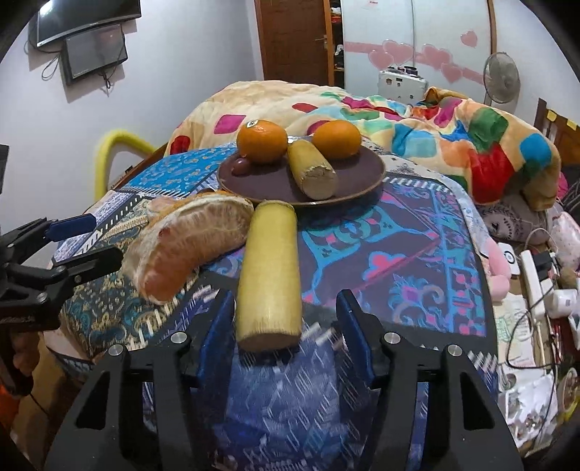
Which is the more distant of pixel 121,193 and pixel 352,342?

pixel 121,193

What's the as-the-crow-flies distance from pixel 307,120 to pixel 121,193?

approx. 40.5 centimeters

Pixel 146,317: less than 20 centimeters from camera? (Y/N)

Y

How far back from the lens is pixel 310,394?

approx. 9.6 centimeters

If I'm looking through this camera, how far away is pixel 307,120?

approx. 45.0 centimeters

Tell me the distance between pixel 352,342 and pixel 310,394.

approx. 4.4 centimeters

